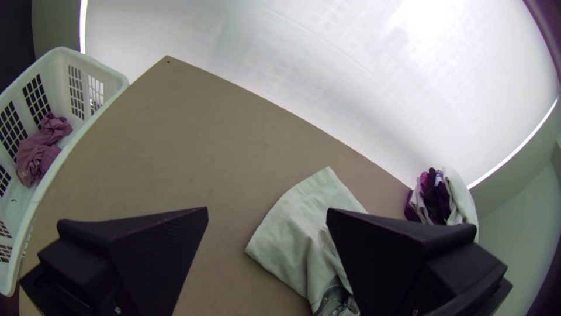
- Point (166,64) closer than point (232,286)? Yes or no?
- no
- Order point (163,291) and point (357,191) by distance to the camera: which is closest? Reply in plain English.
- Measured from the camera, the closer of point (163,291) and point (357,191) is point (163,291).
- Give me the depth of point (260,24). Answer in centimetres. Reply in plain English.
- The range from the camera to point (260,24) is 40.7 cm.
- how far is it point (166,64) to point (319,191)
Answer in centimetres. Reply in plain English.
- The estimated distance from point (319,191) to point (166,64) is 46.8 cm.
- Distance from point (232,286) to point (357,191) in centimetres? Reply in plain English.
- Point (232,286) lies at a distance from point (357,191) of about 38.5 cm.
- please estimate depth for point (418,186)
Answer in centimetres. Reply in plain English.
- Point (418,186) lies at roughly 55.6 cm from the camera.
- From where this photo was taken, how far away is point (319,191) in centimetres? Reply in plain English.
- Point (319,191) has a depth from the camera of 39.9 cm.
